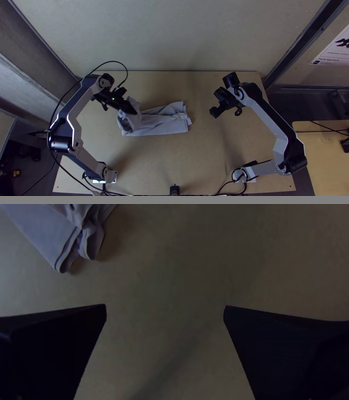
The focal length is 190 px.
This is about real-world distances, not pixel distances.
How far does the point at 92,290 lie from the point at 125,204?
0.426ft

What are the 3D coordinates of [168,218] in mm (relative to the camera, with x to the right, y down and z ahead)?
(-8, -109, 232)

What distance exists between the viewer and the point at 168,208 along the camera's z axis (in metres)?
0.230

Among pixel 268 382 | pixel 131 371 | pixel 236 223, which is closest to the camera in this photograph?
pixel 268 382

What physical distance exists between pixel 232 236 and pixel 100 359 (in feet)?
0.841

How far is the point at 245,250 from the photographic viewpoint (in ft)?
0.776

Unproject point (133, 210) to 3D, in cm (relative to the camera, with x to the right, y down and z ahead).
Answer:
(-5.6, -12.4, 23.1)

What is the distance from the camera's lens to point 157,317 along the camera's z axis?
0.815 ft

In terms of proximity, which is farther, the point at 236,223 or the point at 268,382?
the point at 236,223

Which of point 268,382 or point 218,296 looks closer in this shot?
point 268,382

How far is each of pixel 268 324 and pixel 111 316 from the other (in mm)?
216

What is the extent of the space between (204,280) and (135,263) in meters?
0.092

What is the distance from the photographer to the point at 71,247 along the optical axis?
0.702 feet

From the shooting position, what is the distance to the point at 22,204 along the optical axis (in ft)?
0.636

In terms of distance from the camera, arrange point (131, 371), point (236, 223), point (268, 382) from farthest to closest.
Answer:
point (131, 371), point (236, 223), point (268, 382)

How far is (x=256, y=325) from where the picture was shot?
0.081m

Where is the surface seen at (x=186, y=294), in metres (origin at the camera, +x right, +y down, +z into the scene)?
(0.016, -0.009, 0.244)

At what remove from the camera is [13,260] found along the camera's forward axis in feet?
0.795

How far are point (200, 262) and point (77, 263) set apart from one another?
172mm

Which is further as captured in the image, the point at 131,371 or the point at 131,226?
the point at 131,371

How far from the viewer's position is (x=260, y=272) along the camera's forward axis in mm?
240

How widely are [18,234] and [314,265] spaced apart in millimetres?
509

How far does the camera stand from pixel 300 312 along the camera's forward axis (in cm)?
24.7
